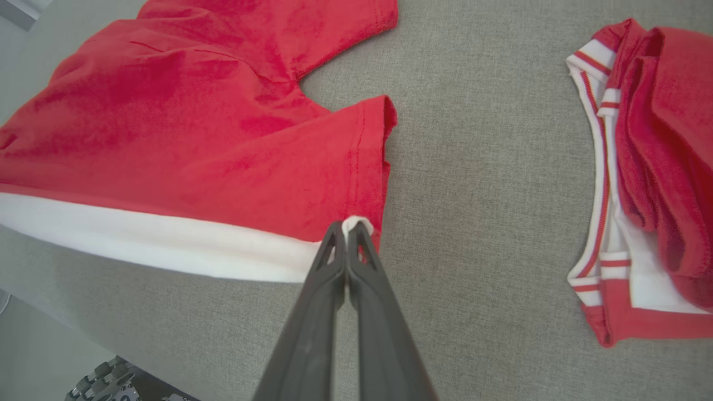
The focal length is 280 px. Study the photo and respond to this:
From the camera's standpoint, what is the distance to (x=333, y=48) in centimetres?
21.4

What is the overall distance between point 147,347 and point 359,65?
289 millimetres

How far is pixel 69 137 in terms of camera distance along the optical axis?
0.190m

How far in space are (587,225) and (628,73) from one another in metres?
0.087

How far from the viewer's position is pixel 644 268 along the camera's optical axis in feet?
0.425

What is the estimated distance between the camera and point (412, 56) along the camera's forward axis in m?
0.205

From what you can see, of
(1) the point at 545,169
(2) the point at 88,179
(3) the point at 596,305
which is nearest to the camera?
(3) the point at 596,305

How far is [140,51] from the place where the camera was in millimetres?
195

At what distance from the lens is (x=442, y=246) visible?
0.558 feet

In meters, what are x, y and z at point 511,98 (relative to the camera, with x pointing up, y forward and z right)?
(0.067, 0.181, 0.103)

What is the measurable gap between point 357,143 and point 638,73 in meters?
0.160

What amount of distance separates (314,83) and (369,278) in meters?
0.187

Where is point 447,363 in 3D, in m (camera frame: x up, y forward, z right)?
(-0.098, 0.160, 0.054)

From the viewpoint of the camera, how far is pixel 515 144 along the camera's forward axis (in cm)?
17.3

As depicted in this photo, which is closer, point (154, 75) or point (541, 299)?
point (541, 299)

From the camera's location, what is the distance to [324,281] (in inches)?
2.89

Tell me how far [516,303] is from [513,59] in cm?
16.2

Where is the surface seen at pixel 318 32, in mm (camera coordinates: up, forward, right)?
(132, 215, -30)

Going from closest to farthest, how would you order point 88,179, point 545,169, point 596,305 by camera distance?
point 596,305 < point 545,169 < point 88,179

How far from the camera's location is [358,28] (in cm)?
21.1

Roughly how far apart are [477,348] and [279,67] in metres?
0.240

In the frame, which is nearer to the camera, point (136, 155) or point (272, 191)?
point (272, 191)

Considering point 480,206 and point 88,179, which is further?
point 88,179
